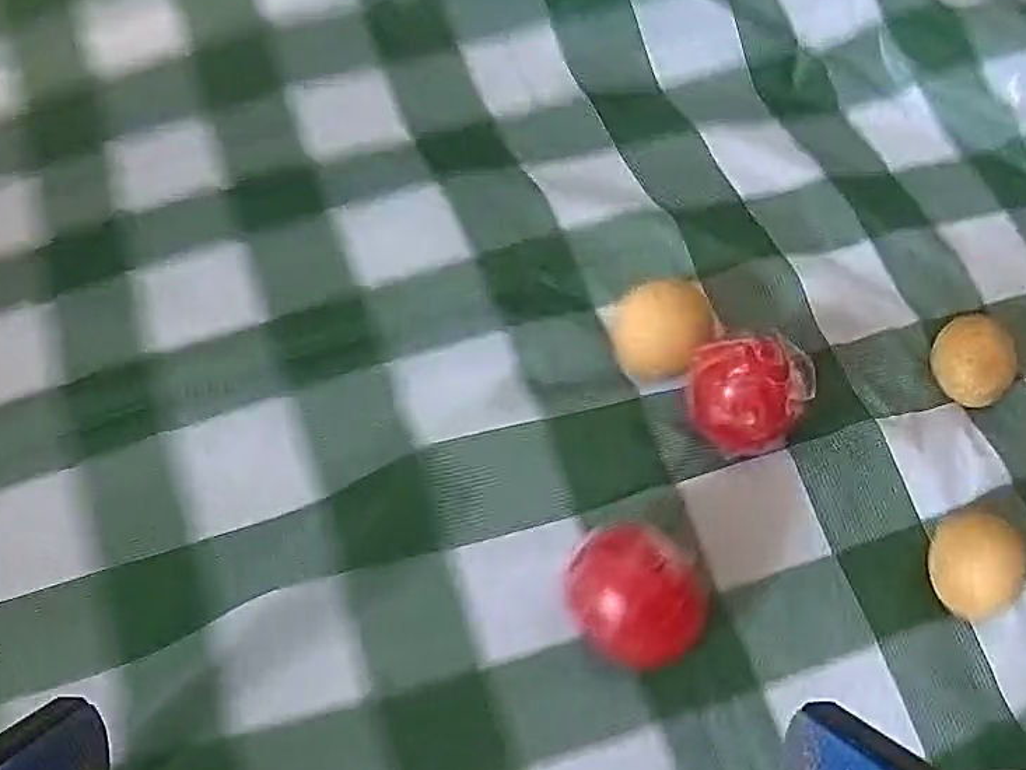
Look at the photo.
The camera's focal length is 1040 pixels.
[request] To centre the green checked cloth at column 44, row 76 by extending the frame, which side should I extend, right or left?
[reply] Left
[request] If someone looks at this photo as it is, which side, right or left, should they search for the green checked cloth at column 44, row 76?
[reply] Left
